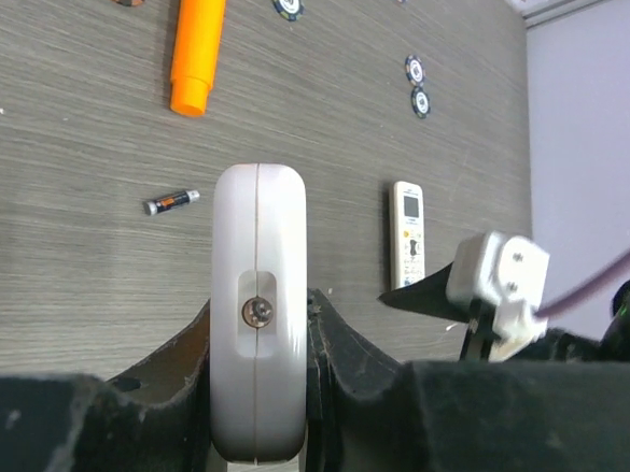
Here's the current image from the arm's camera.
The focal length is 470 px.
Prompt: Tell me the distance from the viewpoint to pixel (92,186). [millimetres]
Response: Roughly 297 millimetres from the viewpoint.

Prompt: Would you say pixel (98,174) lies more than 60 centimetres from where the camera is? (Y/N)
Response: N.

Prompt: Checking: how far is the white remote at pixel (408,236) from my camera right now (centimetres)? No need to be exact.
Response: Around 52 centimetres.

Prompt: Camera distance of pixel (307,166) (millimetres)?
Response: Close to 444 millimetres.

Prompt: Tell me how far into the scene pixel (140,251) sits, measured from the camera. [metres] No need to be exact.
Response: That's 0.32 metres.

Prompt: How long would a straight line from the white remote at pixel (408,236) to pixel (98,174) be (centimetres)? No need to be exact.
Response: About 33 centimetres, straight-line.

